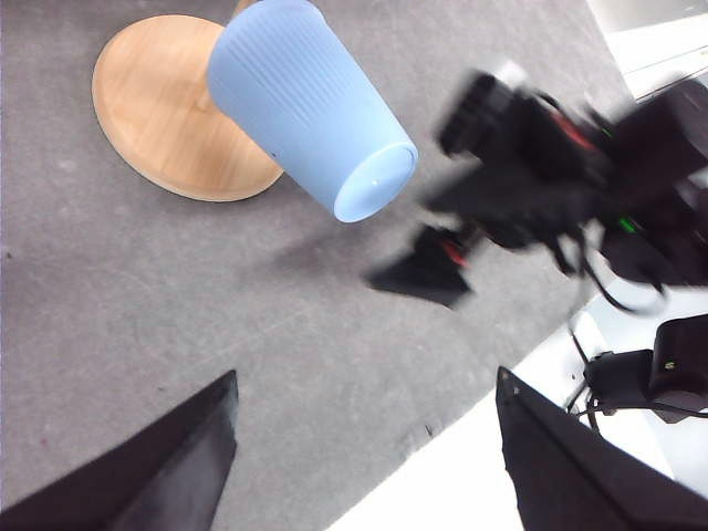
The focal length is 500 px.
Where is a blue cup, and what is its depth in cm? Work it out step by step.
Pixel: (285, 80)
Edges: (261, 146), (363, 73)
Apparent size = √((363 − 261)² + (146 − 73)²) = 125 px
Actual size ≈ 6.9 cm
Distance = focal length × actual size / apparent size = 500 × 6.9 / 125 = 27.6 cm
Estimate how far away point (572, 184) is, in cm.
28.3
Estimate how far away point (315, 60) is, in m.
0.266
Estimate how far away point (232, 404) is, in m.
0.114
